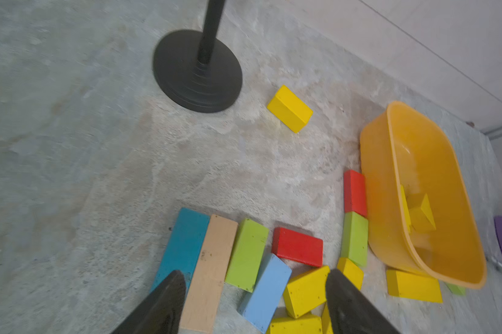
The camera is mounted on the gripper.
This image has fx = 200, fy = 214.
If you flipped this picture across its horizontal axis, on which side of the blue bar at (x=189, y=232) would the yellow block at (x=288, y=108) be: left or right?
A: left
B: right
B: right
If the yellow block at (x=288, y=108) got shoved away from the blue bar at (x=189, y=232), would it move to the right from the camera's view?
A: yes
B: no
A: yes
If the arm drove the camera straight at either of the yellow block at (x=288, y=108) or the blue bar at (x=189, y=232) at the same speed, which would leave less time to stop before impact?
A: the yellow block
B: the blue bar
B: the blue bar
